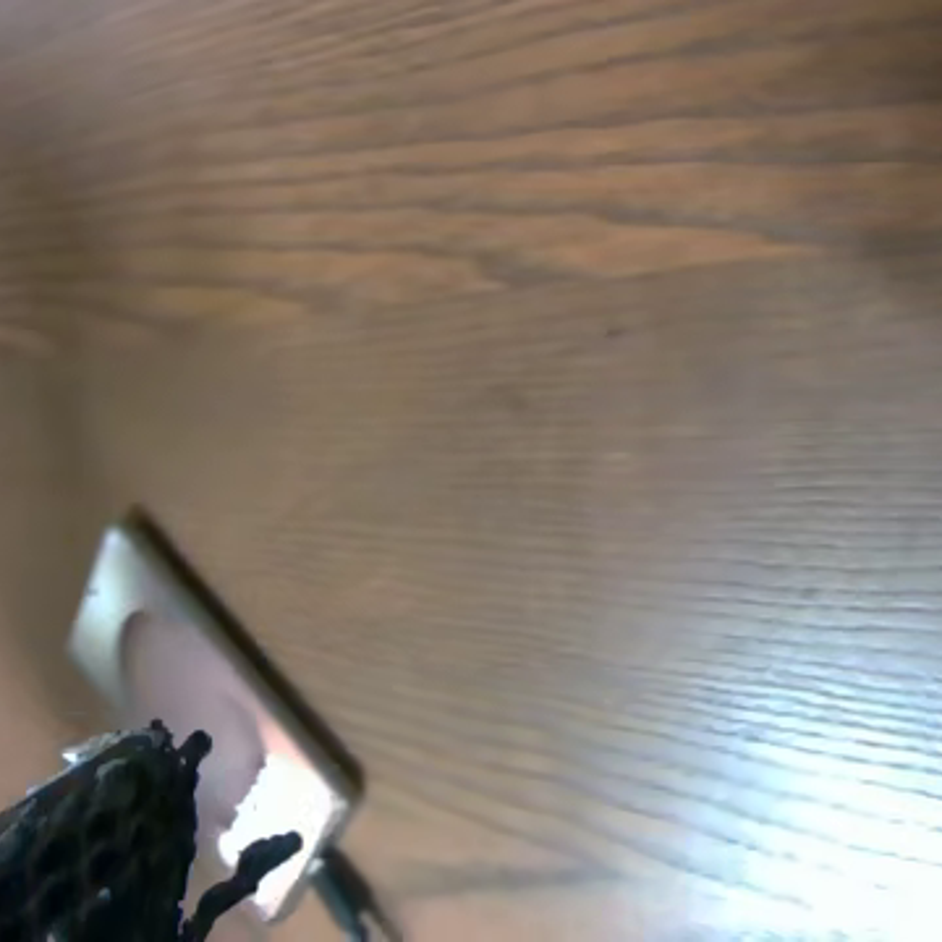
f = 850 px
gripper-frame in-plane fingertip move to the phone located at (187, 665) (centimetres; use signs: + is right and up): [-16, -14]
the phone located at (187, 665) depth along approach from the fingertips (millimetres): 203
